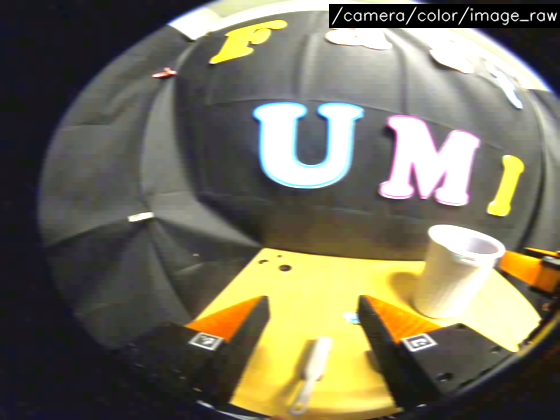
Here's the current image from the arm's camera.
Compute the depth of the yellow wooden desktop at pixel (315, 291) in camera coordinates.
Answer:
50.6 centimetres
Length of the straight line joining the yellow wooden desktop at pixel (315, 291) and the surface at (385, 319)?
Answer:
46.2 centimetres
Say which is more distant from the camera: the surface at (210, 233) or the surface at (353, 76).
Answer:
the surface at (210, 233)
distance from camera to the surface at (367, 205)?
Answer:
55.9 centimetres
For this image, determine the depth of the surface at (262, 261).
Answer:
70.3 centimetres
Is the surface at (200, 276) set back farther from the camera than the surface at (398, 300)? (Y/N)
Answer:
Y
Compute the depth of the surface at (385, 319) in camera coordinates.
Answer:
8.9 centimetres
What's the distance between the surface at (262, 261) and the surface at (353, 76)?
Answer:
80.2 centimetres
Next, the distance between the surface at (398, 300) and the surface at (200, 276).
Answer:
76.7 centimetres
